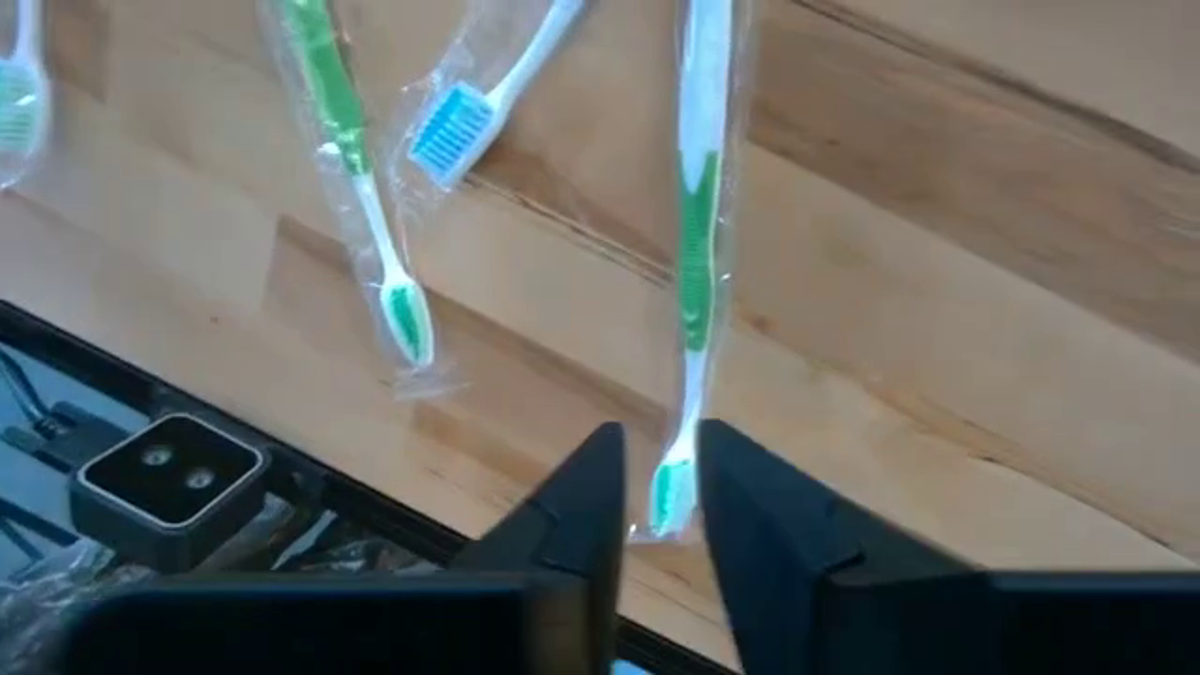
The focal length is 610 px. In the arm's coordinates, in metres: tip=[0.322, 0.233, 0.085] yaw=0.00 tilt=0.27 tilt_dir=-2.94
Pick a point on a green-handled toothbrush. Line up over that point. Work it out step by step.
Green-handled toothbrush: pixel (705, 74)
Where the gripper would land: (723, 285)
Offset right in the image ~ -0.009 m
Offset up in the image ~ 0.060 m
Image right, in the arm's axes = (cos(yaw), sin(yaw)) = (cos(0.00), sin(0.00)) = (1.000, 0.000)
Image up, in the arm's axes = (-sin(yaw), cos(yaw)) = (0.000, 1.000)
Move = offset right * image right + offset up * image up = -0.009 * (1.000, 0.000) + 0.060 * (0.000, 1.000) = (-0.009, 0.060) m
Goal = tip + move = (0.322, 0.233) + (-0.009, 0.060) = (0.313, 0.293) m
Length of the move = sqrt((-0.009)**2 + 0.060**2) = 0.061 m
Lined up before moving (within 0.02 m)? 0.061 >= 0.02, so no
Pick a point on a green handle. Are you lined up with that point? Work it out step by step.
Green handle: pixel (698, 203)
Where the gripper would land: (723, 285)
Offset right in the image ~ -0.009 m
Offset up in the image ~ 0.025 m
Image right, in the arm's axes = (cos(yaw), sin(yaw)) = (cos(0.00), sin(0.00)) = (1.000, 0.000)
Image up, in the arm's axes = (-sin(yaw), cos(yaw)) = (0.000, 1.000)
Move = offset right * image right + offset up * image up = -0.009 * (1.000, 0.000) + 0.025 * (0.000, 1.000) = (-0.009, 0.025) m
Goal = tip + move = (0.322, 0.233) + (-0.009, 0.025) = (0.313, 0.258) m
Length of the move = sqrt((-0.009)**2 + 0.025**2) = 0.027 m
Lined up (within 0.02 m)? 0.027 >= 0.02, so no
